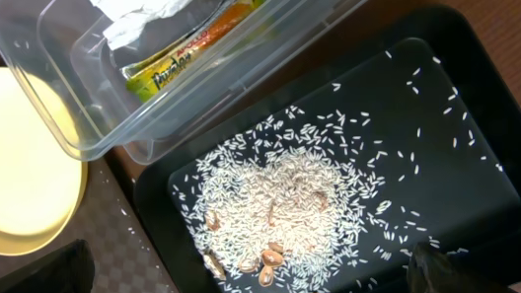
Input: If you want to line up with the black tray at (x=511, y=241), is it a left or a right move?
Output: right
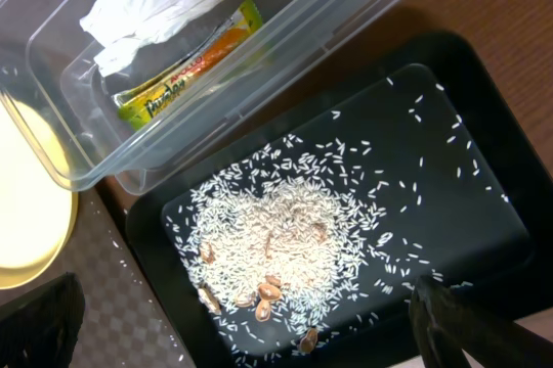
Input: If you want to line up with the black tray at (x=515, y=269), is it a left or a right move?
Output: right
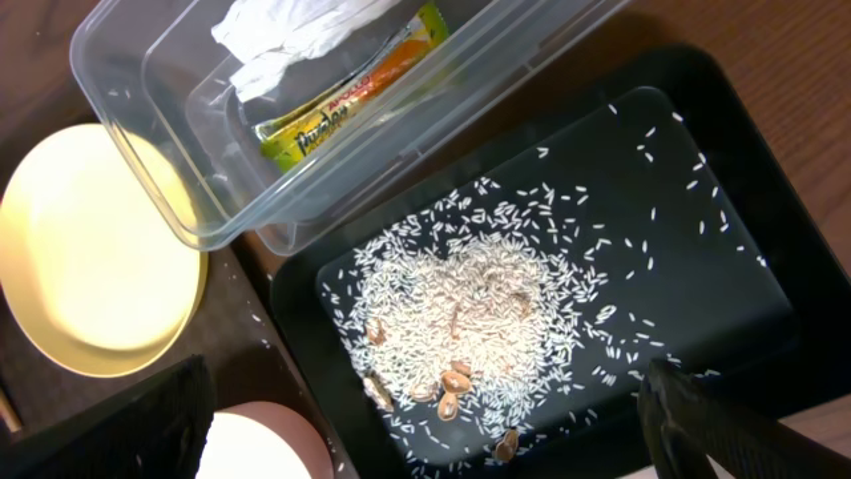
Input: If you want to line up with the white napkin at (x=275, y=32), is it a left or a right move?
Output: left
